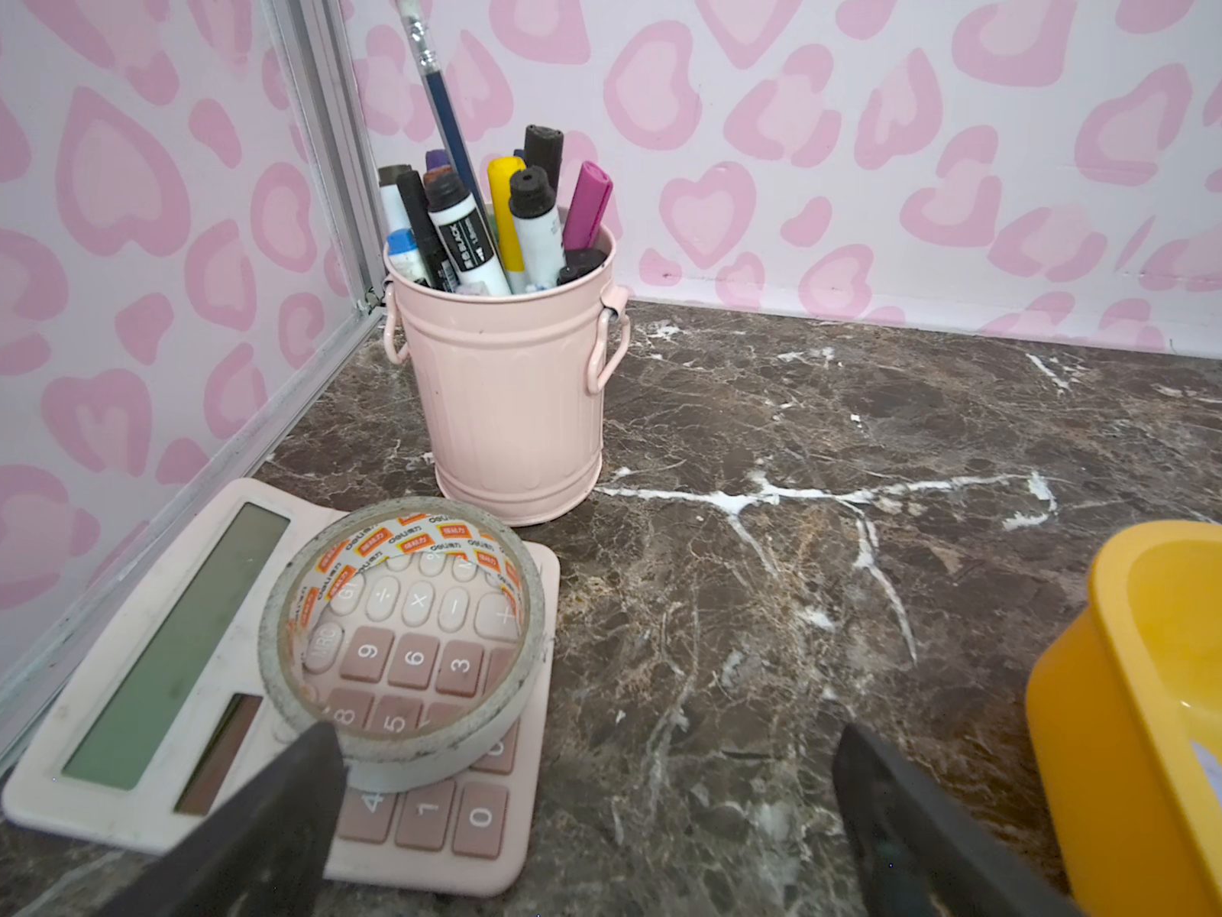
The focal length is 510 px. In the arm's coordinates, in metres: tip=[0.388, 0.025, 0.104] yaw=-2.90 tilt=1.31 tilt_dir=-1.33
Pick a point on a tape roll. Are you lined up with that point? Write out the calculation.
Tape roll: pixel (396, 762)
Where the gripper would land if it went straight down: (578, 878)
Error right in the image ≈ -0.051 m
Error up in the image ≈ 0.017 m
Image right, in the arm's axes = (cos(yaw), sin(yaw)) = (cos(-2.90), sin(-2.90)) = (-0.971, -0.239)
Image up, in the arm's axes = (-sin(yaw), cos(yaw)) = (0.239, -0.971)
Move = error right × image right + error up × image up = -0.051 × (-0.971, -0.239) + 0.017 × (0.239, -0.971) = (0.054, -0.004) m
New position = tip + move = (0.388, 0.025) + (0.054, -0.004) = (0.442, 0.021) m
Distance to move = √(0.054² + (-0.004)²) = 0.054 m
Lined up (within 0.02 m)? 0.054 ≥ 0.02, so no
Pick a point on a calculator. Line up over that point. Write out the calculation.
Calculator: pixel (162, 727)
Where the gripper would land if it went straight down: (578, 878)
Error right in the image ≈ -0.131 m
Error up in the image ≈ 0.029 m
Image right, in the arm's axes = (cos(yaw), sin(yaw)) = (cos(-2.90), sin(-2.90)) = (-0.971, -0.239)
Image up, in the arm's axes = (-sin(yaw), cos(yaw)) = (0.239, -0.971)
Move = error right × image right + error up × image up = -0.131 × (-0.971, -0.239) + 0.029 × (0.239, -0.971) = (0.134, 0.003) m
New position = tip + move = (0.388, 0.025) + (0.134, 0.003) = (0.522, 0.028) m
Distance to move = √(0.134² + 0.003²) = 0.134 m
Lined up before the move (within 0.02 m)? 0.134 ≥ 0.02, so no
